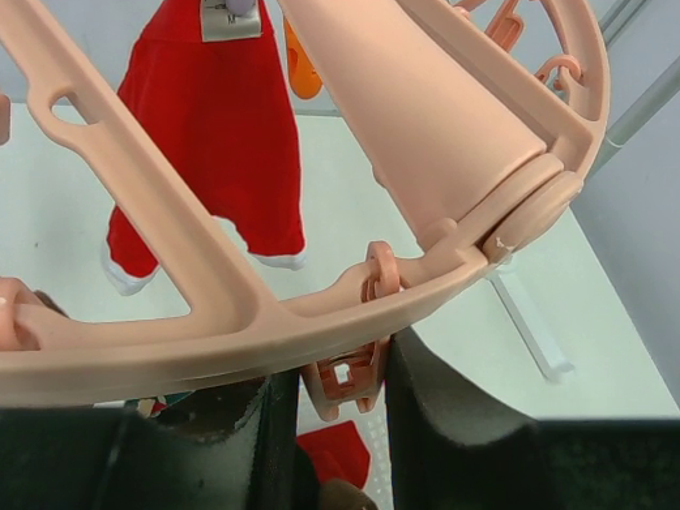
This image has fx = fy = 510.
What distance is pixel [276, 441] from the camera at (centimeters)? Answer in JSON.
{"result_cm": 8}
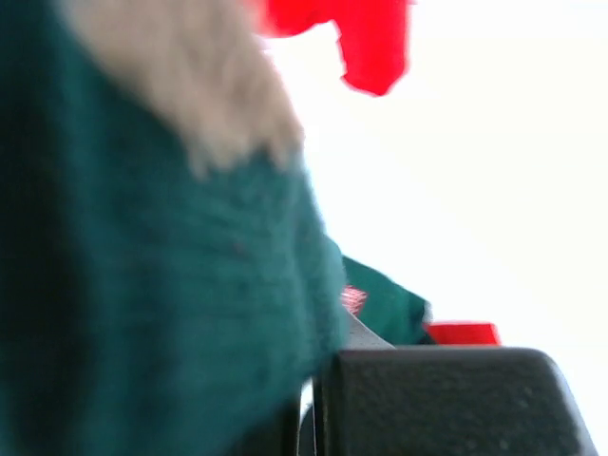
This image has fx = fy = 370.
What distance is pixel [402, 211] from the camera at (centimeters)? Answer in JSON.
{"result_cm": 42}
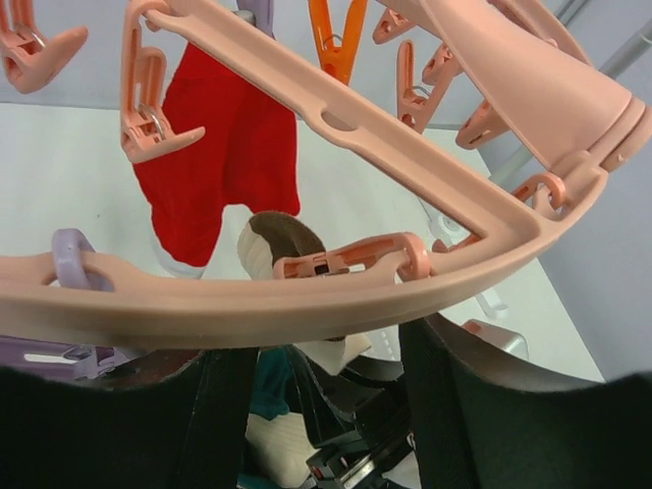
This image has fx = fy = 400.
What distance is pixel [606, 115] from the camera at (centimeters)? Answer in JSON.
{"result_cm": 12}
